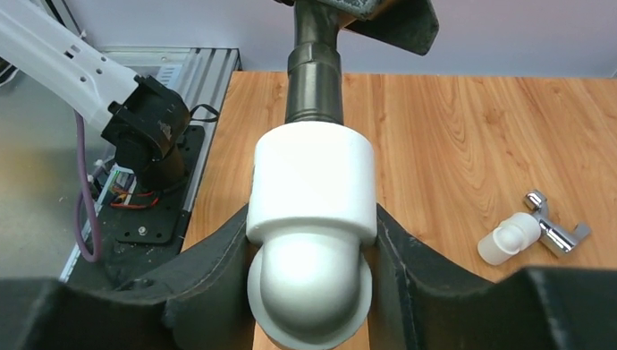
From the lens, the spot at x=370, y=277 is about 11.0 centimeters away.
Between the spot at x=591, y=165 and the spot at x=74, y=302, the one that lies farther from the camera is the spot at x=591, y=165.
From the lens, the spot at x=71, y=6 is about 67.9 centimeters away.
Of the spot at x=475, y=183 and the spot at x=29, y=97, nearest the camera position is the spot at x=475, y=183.
